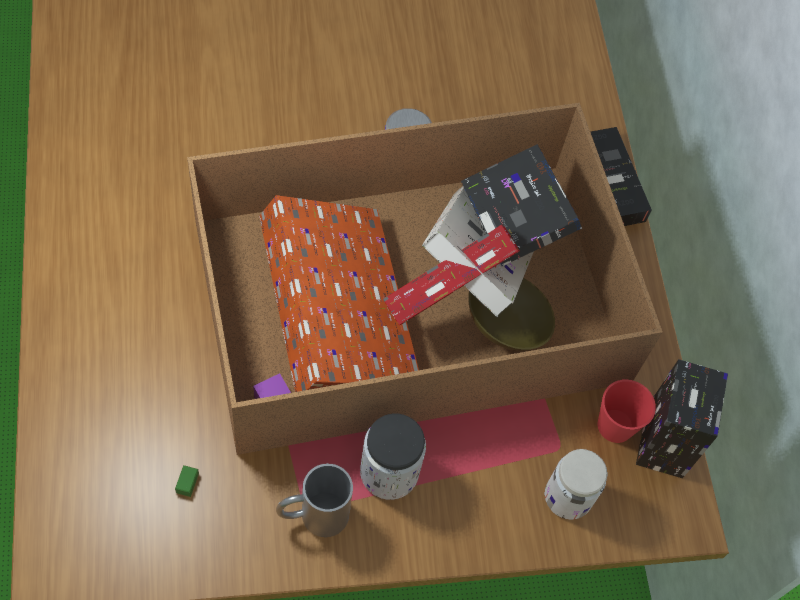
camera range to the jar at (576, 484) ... 164 cm
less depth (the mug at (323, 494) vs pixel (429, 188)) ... the mug at (323, 494)
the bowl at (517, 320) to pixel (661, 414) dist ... 28 cm
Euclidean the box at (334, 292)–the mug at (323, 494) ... 29 cm
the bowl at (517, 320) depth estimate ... 184 cm
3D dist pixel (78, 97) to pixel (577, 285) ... 87 cm
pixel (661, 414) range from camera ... 168 cm
